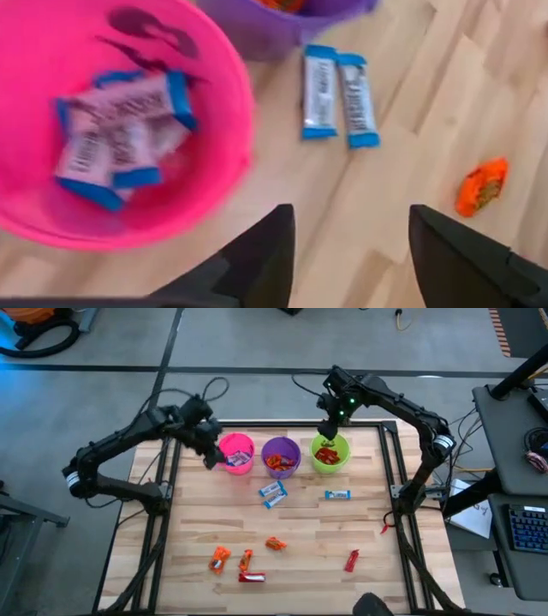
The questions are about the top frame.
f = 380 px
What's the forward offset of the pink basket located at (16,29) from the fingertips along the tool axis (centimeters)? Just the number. 10.8
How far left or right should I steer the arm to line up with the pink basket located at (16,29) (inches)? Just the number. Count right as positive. -6.7
